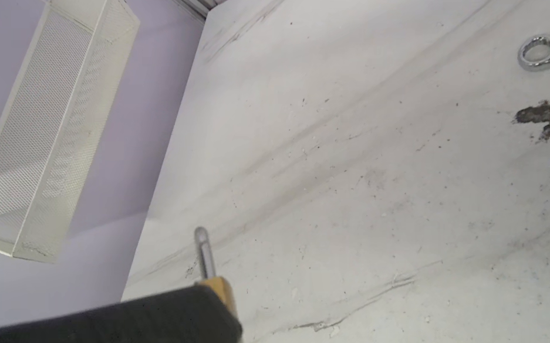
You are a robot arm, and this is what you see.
Operator: Is the surface at [395, 294] further back in the scene than the surface at [212, 339]? Answer in JSON.
Robot: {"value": true}
Operator: Compare the surface at [530, 204] with the surface at [256, 272]: which one is closer to the camera? Answer in JSON.
Robot: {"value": "surface at [530, 204]"}
Operator: Figure out whether the surface at [63, 203] or the surface at [213, 25] is nearer the camera. Answer in JSON.
Robot: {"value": "surface at [63, 203]"}
Operator: What's the as-the-crow-flies distance from the surface at [213, 25] to the surface at [63, 203]? I need it in m. Answer in JSON.
Robot: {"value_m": 0.384}
Operator: Tell me if the surface at [173, 142] is beyond 1.4 metres from the camera. Answer in JSON.
Robot: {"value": false}
Operator: Length of the straight line joining the surface at [530, 204] and the surface at [173, 142]? I need it in m. Answer in JSON.
Robot: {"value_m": 0.511}
Operator: How far is the surface at [395, 294] located from the surface at [212, 339]? I need it in m. Answer in JSON.
Robot: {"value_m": 0.245}
